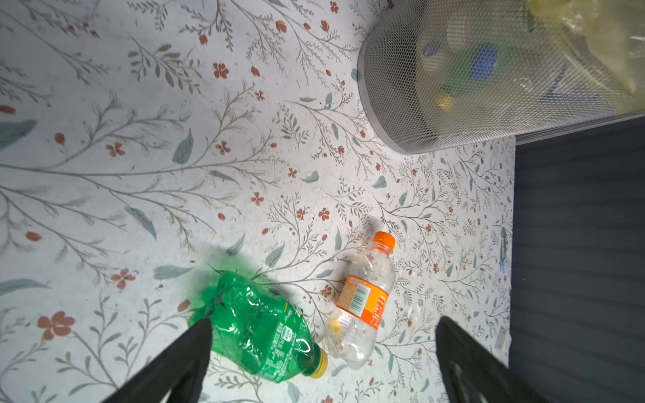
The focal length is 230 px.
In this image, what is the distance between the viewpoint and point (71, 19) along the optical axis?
0.603ft

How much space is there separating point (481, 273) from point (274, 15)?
2.079ft

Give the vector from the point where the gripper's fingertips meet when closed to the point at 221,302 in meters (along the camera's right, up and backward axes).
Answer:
(-0.086, -0.029, -0.096)

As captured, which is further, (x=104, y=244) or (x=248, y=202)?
(x=248, y=202)

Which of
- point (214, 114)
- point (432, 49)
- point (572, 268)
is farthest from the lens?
point (572, 268)

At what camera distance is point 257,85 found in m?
0.27

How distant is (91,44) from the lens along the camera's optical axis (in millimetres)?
190

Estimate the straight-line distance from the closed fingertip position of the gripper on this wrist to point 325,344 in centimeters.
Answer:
23.0

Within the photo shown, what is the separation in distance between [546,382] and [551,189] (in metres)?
0.47

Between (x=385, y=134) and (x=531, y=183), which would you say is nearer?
(x=385, y=134)

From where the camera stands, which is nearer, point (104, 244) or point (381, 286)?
point (104, 244)

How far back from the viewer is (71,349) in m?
0.17

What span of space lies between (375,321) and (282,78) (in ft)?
0.98

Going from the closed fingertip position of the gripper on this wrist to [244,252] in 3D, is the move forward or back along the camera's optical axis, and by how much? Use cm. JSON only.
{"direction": "forward", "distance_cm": 15.1}

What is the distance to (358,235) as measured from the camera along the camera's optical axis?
0.34 m

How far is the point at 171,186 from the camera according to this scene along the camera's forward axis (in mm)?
214

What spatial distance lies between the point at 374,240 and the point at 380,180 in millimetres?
103

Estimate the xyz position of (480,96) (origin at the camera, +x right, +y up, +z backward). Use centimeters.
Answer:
(17.7, 11.0, -25.3)

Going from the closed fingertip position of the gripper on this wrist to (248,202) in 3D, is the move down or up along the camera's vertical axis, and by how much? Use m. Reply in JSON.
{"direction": "up", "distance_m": 0.049}

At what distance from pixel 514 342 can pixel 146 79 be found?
36.51 inches

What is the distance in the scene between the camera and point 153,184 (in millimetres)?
206

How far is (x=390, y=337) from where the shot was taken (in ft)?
1.18

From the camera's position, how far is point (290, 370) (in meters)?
0.23

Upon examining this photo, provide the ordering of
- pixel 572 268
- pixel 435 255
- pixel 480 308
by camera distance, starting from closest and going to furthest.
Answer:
pixel 435 255 < pixel 480 308 < pixel 572 268

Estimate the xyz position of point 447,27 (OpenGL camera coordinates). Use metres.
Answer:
(0.141, 0.183, -0.253)

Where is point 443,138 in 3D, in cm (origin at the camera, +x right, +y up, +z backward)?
(17.0, 8.2, -31.8)

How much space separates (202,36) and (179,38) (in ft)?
0.07
